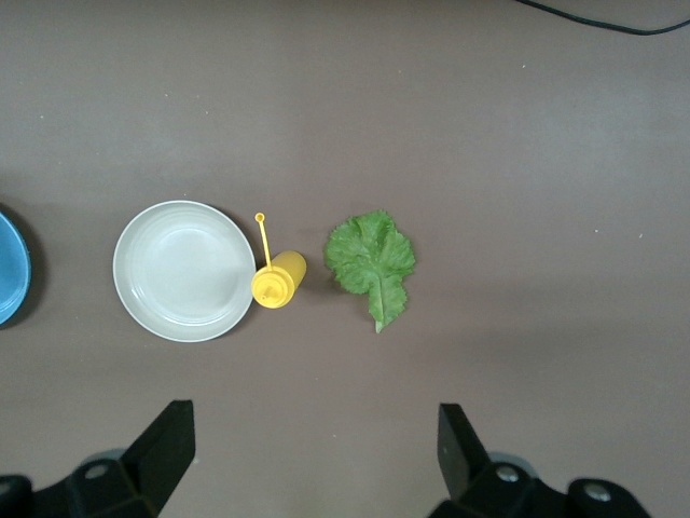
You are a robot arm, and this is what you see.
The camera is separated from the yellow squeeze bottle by 44.3 cm.
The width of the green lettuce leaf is 10.9 cm.
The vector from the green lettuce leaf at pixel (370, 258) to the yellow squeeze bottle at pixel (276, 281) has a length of 17.0 cm.
